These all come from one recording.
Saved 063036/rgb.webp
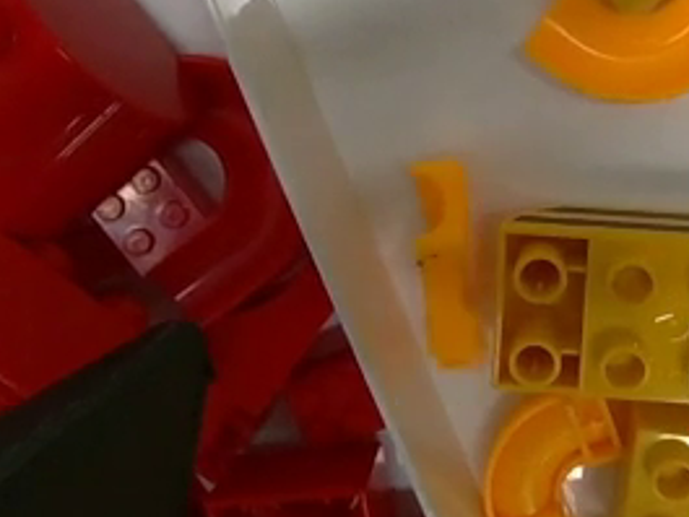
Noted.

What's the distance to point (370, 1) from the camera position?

191 mm

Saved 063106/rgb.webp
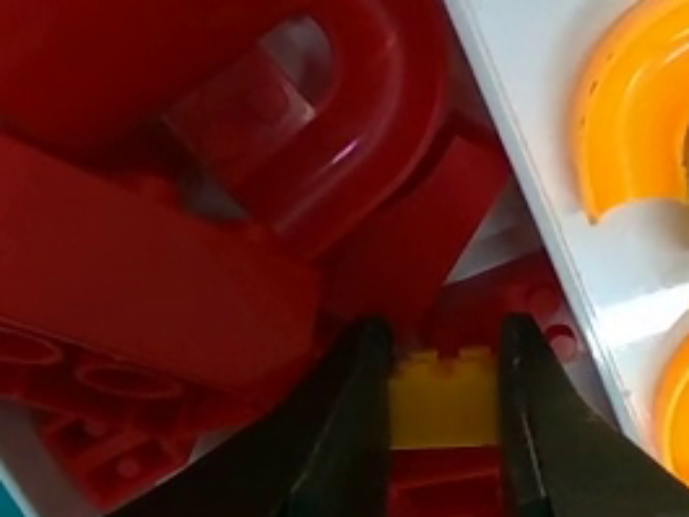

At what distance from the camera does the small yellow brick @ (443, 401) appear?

142 mm

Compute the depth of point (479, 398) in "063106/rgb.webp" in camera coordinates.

142 mm

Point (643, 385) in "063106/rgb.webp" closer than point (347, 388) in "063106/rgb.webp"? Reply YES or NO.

NO

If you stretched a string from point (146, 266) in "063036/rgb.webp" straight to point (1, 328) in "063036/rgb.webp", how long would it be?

29 mm

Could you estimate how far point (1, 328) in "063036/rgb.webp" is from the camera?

174 mm

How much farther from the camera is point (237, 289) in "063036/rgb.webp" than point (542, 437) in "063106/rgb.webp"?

96 mm

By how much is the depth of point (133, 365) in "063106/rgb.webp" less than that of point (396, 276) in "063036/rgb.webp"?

83 mm

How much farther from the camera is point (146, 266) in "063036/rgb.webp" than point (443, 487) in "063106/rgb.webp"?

40 mm

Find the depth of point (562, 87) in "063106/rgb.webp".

152 mm

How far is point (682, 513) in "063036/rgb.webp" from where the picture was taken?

188 mm

